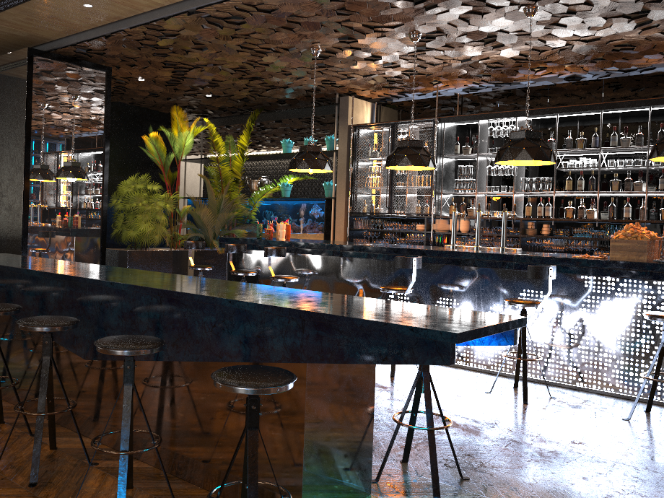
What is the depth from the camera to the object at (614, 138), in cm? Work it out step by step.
Opposite edges: (614, 126), (614, 147)
Actual size parallel to the image plane ≈ 27.9 cm
Size in pixels = 147 - 126 = 21 px
Focal length ≈ 640 px
Depth = focal length · actual size / size in pixels = 640 · 27.9 / 21 = 850.3 cm
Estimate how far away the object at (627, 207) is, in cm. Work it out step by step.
Opposite edges: (627, 197), (627, 220)
Actual size parallel to the image plane ≈ 29.5 cm
Size in pixels = 220 - 197 = 23 px
Depth = focal length · actual size / size in pixels = 640 · 29.5 / 23 = 820.9 cm
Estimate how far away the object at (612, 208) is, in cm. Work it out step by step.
Opposite edges: (612, 197), (612, 220)
Actual size parallel to the image plane ≈ 29.7 cm
Size in pixels = 220 - 197 = 23 px
Depth = focal length · actual size / size in pixels = 640 · 29.7 / 23 = 826.4 cm
